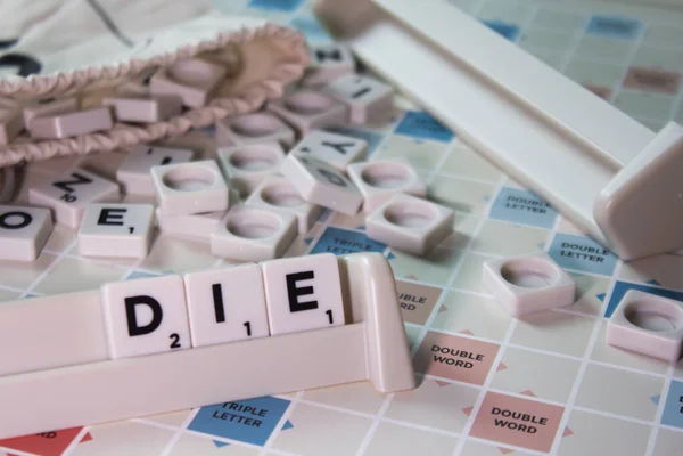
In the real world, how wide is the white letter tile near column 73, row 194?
1.4 centimeters.

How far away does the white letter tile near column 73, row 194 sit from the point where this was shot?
39.1 centimeters.

